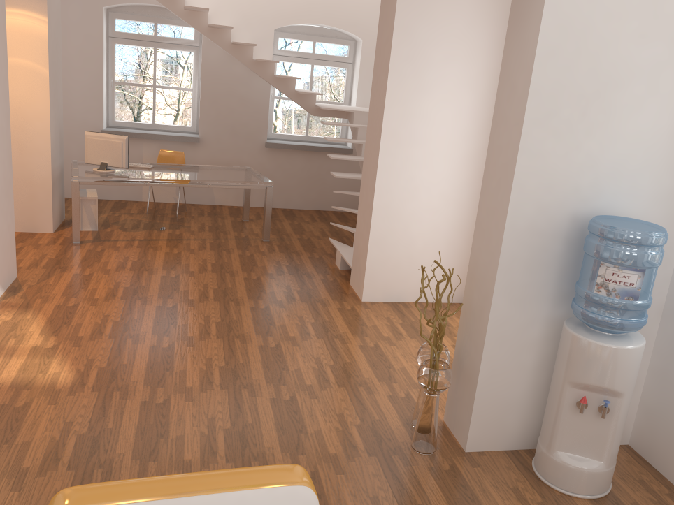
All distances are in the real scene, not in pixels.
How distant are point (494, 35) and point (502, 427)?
349 cm

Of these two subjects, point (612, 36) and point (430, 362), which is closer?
point (612, 36)

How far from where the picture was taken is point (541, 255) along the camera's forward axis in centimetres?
339

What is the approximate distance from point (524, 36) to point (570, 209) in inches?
37.0

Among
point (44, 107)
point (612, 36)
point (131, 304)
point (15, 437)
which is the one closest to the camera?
point (612, 36)

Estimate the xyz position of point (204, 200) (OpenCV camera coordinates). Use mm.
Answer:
(-1985, -776, 9298)

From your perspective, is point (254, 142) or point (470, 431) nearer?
point (470, 431)

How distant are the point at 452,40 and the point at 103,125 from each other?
5.42 m

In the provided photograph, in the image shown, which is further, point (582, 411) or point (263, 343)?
point (263, 343)

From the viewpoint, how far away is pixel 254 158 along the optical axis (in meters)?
9.28

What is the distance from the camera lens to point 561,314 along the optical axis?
353 centimetres

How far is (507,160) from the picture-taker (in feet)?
10.8

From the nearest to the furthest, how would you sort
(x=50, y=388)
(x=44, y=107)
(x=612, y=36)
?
1. (x=612, y=36)
2. (x=50, y=388)
3. (x=44, y=107)

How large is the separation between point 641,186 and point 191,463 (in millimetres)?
2870

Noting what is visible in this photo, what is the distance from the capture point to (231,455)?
342 cm

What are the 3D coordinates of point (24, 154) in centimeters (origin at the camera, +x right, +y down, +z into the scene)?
(-343, -107, 682)

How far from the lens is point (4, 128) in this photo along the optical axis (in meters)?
5.15

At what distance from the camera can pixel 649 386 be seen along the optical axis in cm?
377

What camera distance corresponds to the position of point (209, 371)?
14.1 feet

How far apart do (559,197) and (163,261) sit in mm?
4431

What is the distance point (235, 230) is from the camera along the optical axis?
802cm

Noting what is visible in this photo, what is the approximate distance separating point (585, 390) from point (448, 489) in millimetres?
895

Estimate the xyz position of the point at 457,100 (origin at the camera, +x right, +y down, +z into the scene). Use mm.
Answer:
(1087, -1374, 5575)
